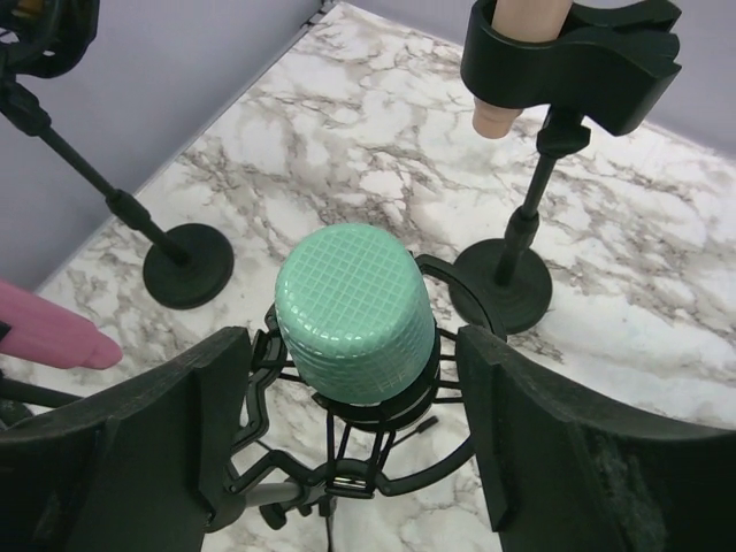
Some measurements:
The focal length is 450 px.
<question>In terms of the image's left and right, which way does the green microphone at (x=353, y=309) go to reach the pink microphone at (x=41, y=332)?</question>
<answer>left</answer>
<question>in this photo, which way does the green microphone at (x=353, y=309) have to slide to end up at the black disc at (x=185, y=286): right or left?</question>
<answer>left</answer>
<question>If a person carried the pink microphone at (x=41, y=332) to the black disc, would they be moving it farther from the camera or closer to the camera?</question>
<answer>farther</answer>
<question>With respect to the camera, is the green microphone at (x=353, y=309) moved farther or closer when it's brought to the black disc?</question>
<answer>farther</answer>
